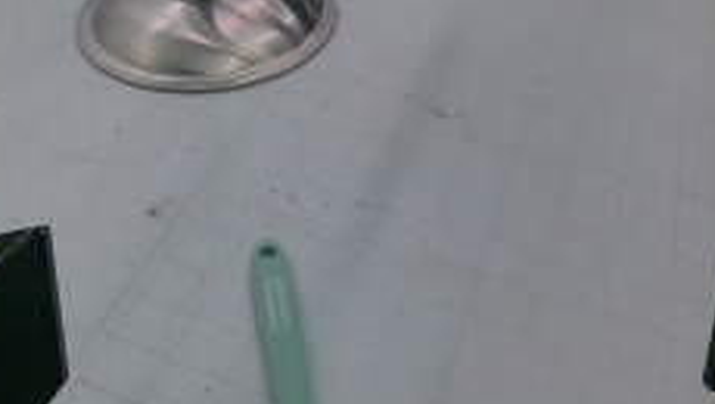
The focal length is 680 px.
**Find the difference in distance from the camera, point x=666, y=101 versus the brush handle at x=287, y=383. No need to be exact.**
around 124 millimetres

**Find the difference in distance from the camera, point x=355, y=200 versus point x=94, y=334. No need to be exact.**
around 53 millimetres

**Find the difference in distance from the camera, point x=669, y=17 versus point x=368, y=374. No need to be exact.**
around 171 millimetres

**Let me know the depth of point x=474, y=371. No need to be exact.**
around 239 millimetres

